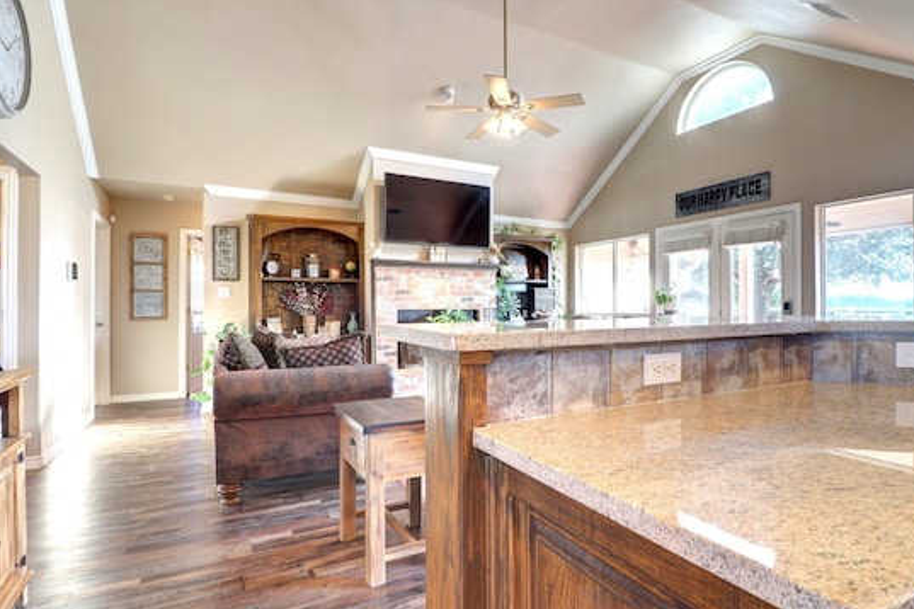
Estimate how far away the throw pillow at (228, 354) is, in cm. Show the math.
Edge pixels: (230, 334), (230, 371)
Physical span ≈ 24.0 cm
Span in the image = 371 - 334 = 37 px
Focal length ≈ 500 px
Distance from the camera = focal length * physical span / span in the image = 500 * 24.0 / 37 = 324.3 cm
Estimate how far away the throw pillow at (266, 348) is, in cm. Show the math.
Edge pixels: (264, 327), (268, 368)
Physical span ≈ 31.1 cm
Span in the image = sqrt((268 - 264)^2 + (368 - 327)^2) = 41 px
Distance from the camera = focal length * physical span / span in the image = 500 * 31.1 / 41 = 379.3 cm
